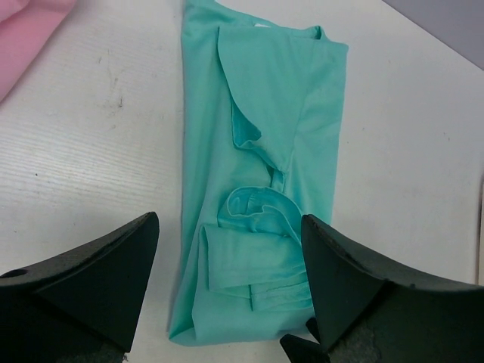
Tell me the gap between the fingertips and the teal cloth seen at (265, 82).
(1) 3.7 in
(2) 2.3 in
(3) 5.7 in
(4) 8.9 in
4
